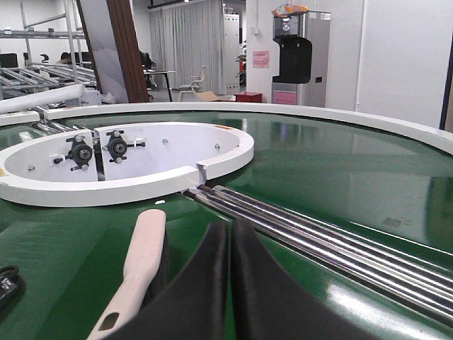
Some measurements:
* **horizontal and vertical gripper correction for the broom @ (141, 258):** 87 mm to the left and 159 mm down
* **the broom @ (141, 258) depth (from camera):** 364 mm
